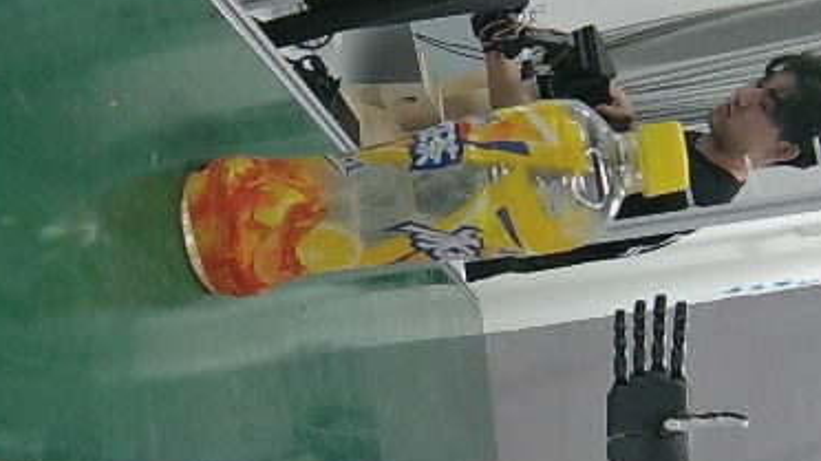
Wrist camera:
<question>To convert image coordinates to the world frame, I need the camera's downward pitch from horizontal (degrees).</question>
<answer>9°</answer>
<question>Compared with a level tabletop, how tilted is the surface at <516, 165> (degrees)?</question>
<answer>88°</answer>
